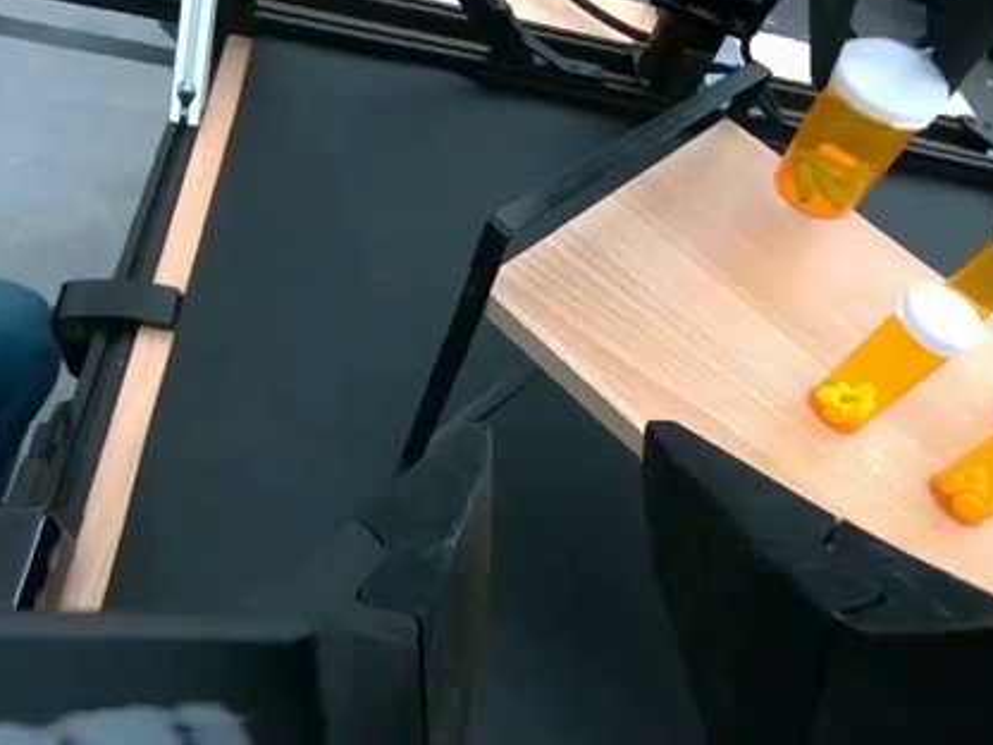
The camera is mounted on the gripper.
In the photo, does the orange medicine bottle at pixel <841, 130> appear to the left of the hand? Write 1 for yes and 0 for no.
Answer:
0
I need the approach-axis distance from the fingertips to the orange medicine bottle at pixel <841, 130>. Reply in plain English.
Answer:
Estimated 21.5 centimetres.
